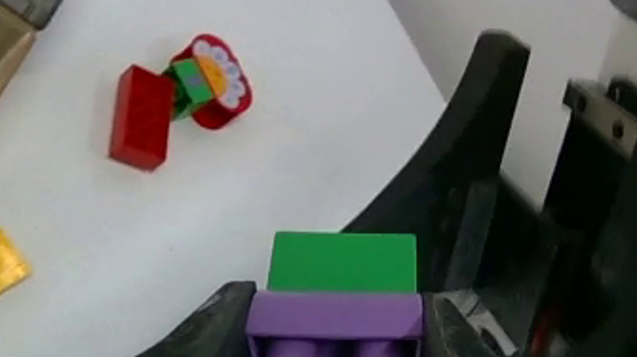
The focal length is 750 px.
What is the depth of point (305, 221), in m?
0.591
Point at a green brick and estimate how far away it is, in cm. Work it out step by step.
Location: (369, 264)
Opposite edges: (273, 260), (416, 264)
Span in pixels = sqrt((416 - 273)**2 + (264 - 260)**2) = 143 px
Actual span ~ 3.0 cm
Distance from the camera = focal length * actual span / span in pixels = 750 * 3.0 / 143 = 15.7 cm
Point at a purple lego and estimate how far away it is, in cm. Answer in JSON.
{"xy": [335, 356], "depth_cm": 14.0}
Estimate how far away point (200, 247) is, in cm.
51.2
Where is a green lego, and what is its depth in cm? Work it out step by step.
Location: (191, 93)
Opposite edges: (186, 59), (193, 110)
Span in pixels = sqrt((193 - 186)**2 + (110 - 59)**2) = 51 px
Actual span ~ 3.6 cm
Distance from the camera = focal length * actual span / span in pixels = 750 * 3.6 / 51 = 52.9 cm
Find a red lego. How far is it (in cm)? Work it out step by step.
Location: (145, 93)
Opposite edges: (135, 167), (148, 71)
Span in pixels = sqrt((148 - 135)**2 + (167 - 71)**2) = 97 px
Actual span ~ 6.7 cm
Distance from the camera = focal length * actual span / span in pixels = 750 * 6.7 / 97 = 51.8 cm
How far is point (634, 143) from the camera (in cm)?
21.4
